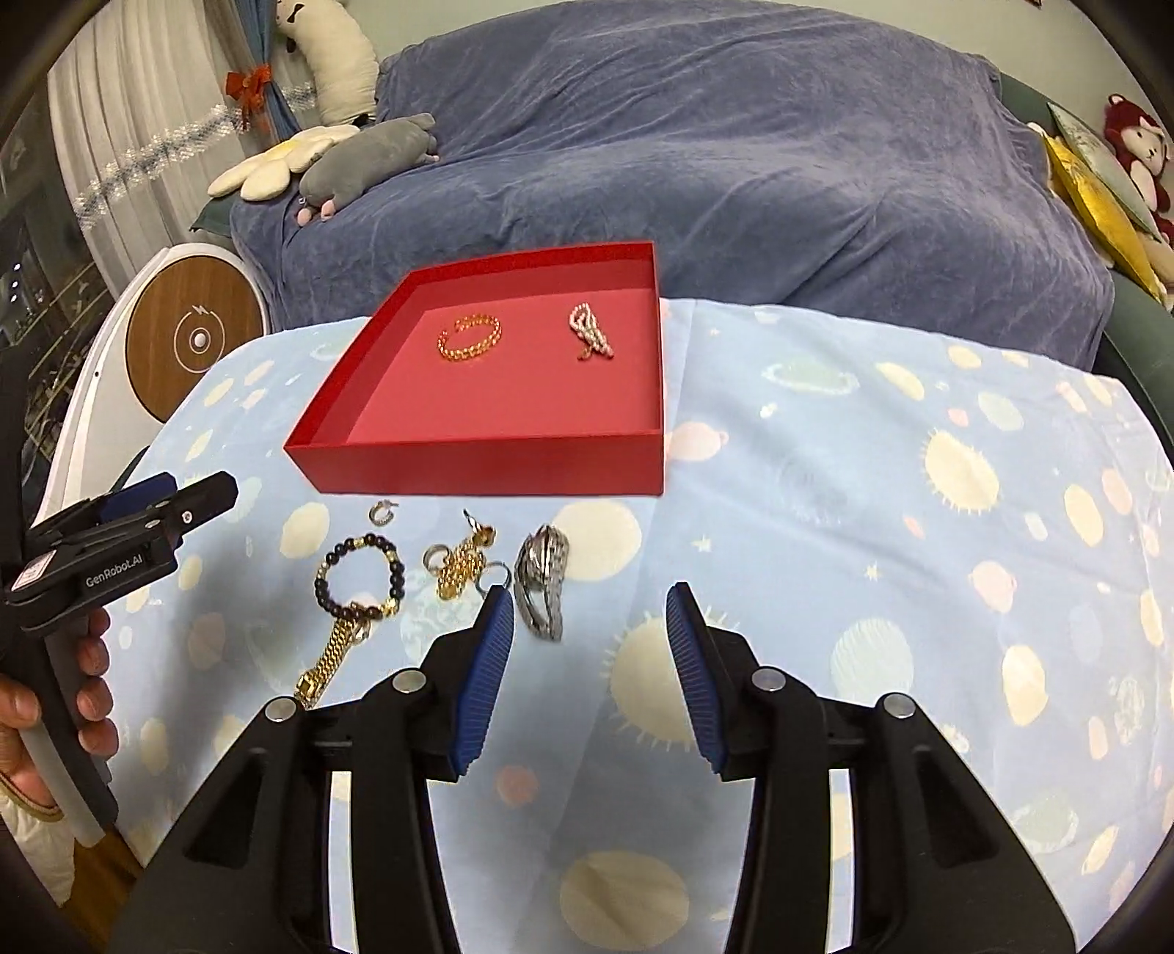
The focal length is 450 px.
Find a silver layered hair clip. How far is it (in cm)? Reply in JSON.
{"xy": [541, 580], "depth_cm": 21.5}
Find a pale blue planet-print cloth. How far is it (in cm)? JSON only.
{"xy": [881, 514], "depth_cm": 21.4}
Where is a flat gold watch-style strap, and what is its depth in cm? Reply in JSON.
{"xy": [329, 661], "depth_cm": 20.4}
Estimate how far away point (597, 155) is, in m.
0.777
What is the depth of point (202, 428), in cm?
38.5
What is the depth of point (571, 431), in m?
0.289
